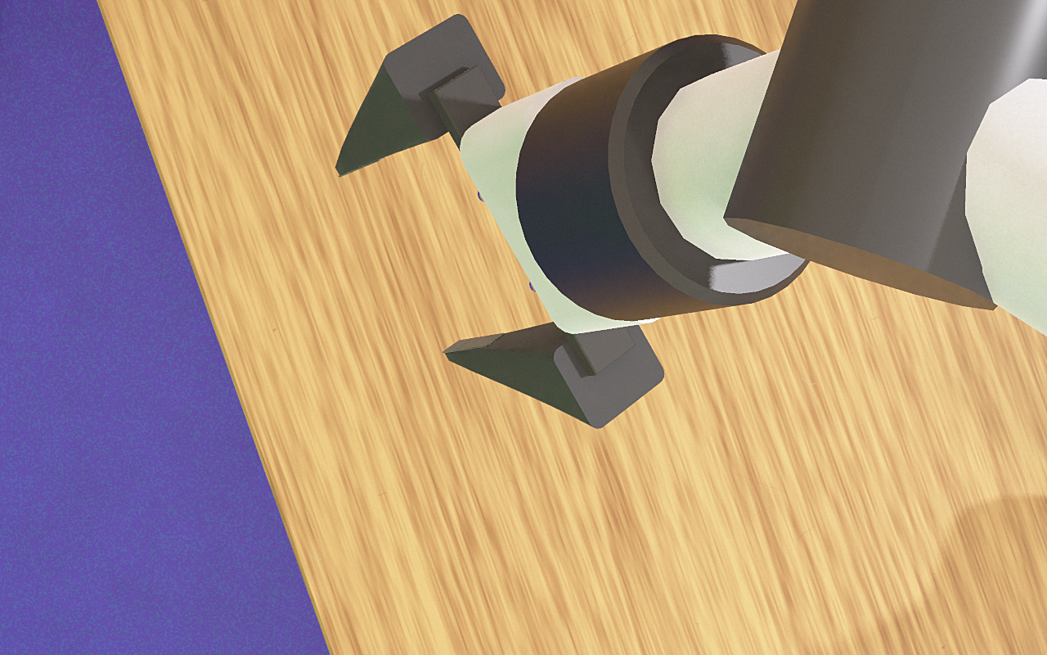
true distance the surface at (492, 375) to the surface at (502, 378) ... 0.3 inches
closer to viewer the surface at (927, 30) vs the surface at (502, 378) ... the surface at (927, 30)
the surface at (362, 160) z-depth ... 23.4 inches
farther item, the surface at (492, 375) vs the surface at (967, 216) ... the surface at (492, 375)
